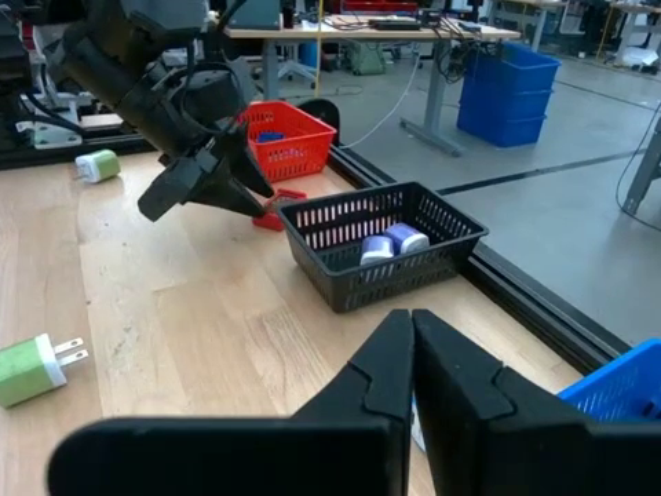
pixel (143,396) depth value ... 11.5 inches
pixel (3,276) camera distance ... 15.3 inches
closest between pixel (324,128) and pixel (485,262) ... pixel (485,262)
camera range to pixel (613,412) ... 10.1 inches
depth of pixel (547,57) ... 105.5 inches
